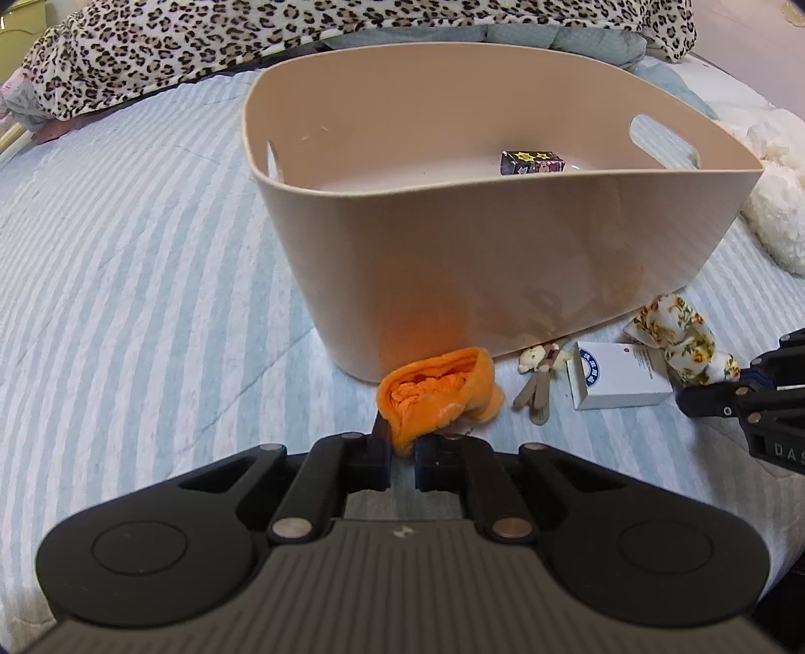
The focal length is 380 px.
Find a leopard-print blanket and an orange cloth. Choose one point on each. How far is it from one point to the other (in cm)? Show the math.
Leopard-print blanket: pixel (252, 35), depth ~ 42.6 cm
Orange cloth: pixel (438, 392), depth ~ 12.9 cm
Difference across the image ~ 55.0 cm
Depth difference = 42.6 - 12.9 = 29.7 cm
Straight-line distance = sqrt(difference across the image**2 + depth difference**2) = sqrt(55.0**2 + 29.7**2) = 62.5 cm
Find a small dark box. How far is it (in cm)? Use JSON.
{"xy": [531, 162], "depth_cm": 27.4}
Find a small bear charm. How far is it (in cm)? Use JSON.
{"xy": [538, 374], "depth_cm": 17.2}
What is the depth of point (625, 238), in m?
0.125
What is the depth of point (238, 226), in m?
0.241
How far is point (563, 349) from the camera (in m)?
0.189
